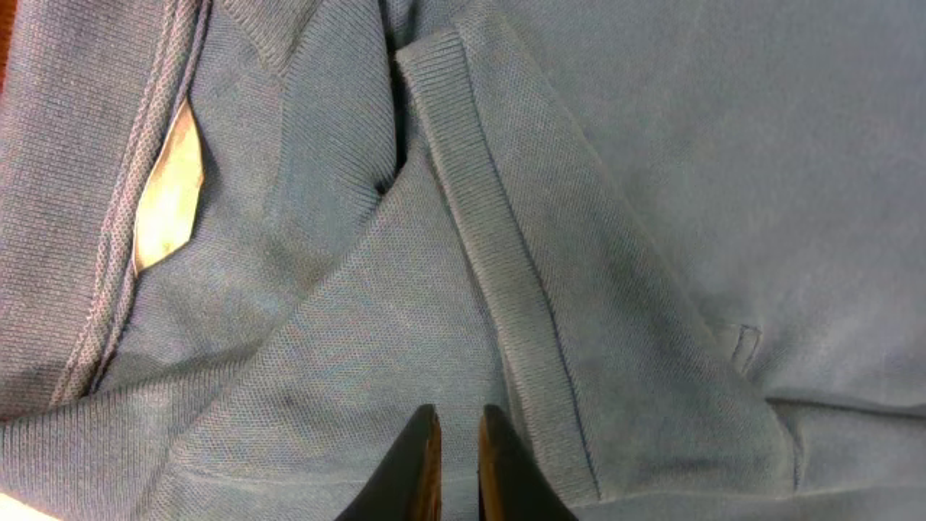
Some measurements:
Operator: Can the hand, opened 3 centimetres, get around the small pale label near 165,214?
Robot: Yes.
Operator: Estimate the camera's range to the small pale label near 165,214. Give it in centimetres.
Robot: About 13.4 centimetres.
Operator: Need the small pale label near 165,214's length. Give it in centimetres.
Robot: About 4.7 centimetres.
